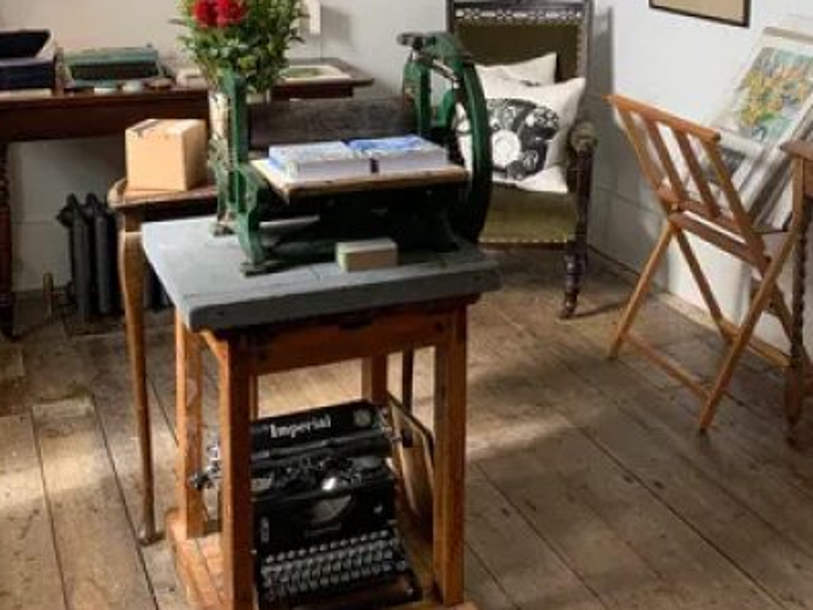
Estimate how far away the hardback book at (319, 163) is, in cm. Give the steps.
Opposite edges: (270, 164), (370, 158)
Real span ≈ 19.5 cm
Span in pixels = √((370 − 270)² + (164 − 158)²) = 100 px
Focal length ≈ 1270 px
Distance = focal length × real span ÷ span in pixels = 1270 × 19.5 ÷ 100 = 247.7 cm
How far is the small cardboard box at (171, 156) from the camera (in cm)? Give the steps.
Opposite edges: (125, 156), (207, 156)
Real span ≈ 19.3 cm
Span in pixels = 207 − 125 = 82 px
Distance = focal length × real span ÷ span in pixels = 1270 × 19.3 ÷ 82 = 298.9 cm
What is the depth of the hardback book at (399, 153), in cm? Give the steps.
Opposite edges: (358, 155), (445, 148)
Real span ≈ 17.4 cm
Span in pixels = √((445 − 358)² + (155 − 148)²) = 87 px
Distance = focal length × real span ÷ span in pixels = 1270 × 17.4 ÷ 87 = 254.0 cm
